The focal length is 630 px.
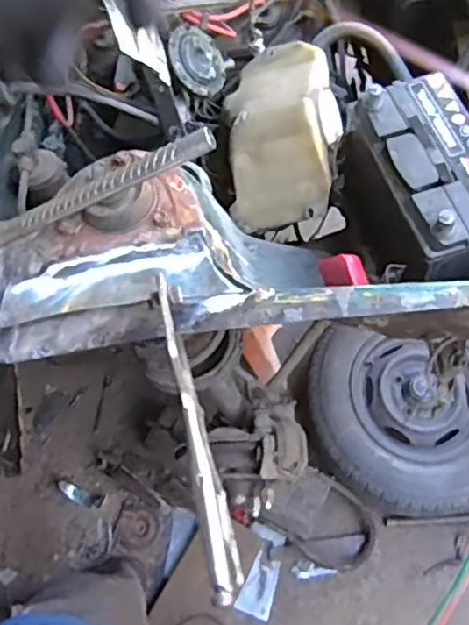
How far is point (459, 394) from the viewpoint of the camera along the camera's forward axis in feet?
4.85

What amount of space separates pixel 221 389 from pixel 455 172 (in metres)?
0.52

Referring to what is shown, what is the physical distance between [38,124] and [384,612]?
124.4cm

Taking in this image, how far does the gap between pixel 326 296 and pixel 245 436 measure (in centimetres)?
52.8

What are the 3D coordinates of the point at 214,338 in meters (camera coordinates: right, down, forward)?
(-0.023, 0.031, 0.798)

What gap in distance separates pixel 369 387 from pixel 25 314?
104.4cm

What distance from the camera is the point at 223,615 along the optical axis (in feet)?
4.67

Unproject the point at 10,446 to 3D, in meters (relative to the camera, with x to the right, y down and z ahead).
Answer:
(-0.535, 0.319, 1.586)

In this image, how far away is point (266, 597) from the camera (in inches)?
57.19

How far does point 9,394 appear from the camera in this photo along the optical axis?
1605mm

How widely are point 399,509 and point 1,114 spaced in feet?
3.74

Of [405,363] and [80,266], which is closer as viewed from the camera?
[80,266]

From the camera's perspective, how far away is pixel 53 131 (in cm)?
96.0

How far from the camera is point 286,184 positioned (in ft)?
2.56

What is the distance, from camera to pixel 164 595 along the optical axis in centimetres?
143.5

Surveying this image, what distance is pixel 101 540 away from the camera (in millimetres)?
1499

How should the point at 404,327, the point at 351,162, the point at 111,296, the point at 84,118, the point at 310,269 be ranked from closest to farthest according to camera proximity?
the point at 111,296
the point at 404,327
the point at 310,269
the point at 351,162
the point at 84,118

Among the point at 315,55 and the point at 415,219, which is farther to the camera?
the point at 315,55

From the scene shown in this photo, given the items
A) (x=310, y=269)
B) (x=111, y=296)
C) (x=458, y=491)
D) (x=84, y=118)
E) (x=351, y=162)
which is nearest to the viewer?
(x=111, y=296)

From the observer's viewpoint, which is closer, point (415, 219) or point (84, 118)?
point (415, 219)

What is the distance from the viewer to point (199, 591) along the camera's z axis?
142.5 centimetres

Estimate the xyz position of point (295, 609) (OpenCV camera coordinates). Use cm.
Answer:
(14.4, 66.5, 144.6)

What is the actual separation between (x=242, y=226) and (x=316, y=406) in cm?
76.6
